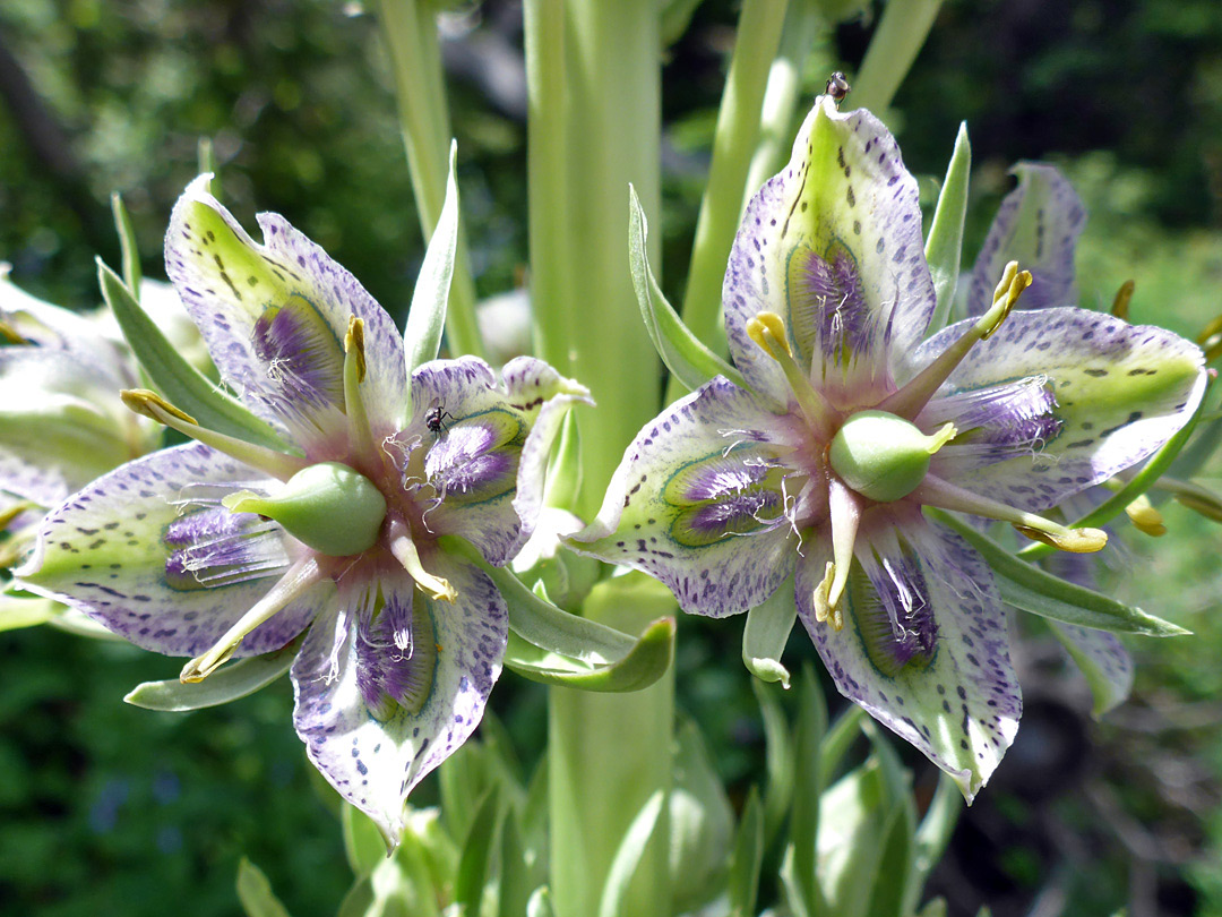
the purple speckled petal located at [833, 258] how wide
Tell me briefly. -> 1 cm wide.
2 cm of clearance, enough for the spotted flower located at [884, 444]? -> no
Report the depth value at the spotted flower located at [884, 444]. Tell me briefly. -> Looks like 8 cm.
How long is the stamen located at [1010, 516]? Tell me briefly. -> around 1 cm
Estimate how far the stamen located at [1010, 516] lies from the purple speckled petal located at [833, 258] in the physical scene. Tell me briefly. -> My estimate is 2 cm.
